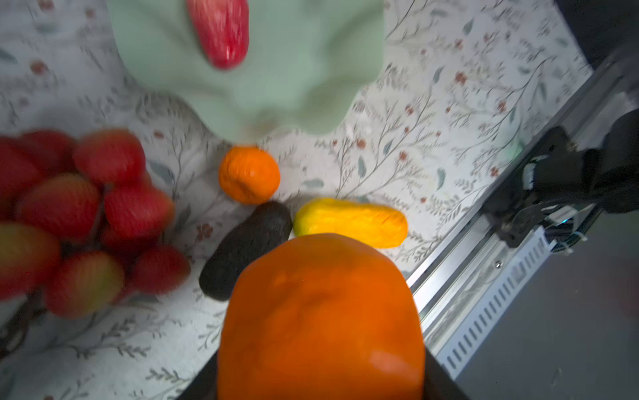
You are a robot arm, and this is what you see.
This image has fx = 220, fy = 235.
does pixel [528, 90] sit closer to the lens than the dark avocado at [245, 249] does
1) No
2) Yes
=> 1
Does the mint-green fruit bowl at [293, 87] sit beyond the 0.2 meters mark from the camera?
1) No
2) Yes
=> 2
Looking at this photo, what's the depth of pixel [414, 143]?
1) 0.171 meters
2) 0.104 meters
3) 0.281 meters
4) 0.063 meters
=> 3
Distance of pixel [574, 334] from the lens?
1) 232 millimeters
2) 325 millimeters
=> 2
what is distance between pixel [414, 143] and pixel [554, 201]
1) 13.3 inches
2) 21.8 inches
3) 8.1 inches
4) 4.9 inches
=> 3
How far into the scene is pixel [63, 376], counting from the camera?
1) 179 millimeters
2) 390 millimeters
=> 1
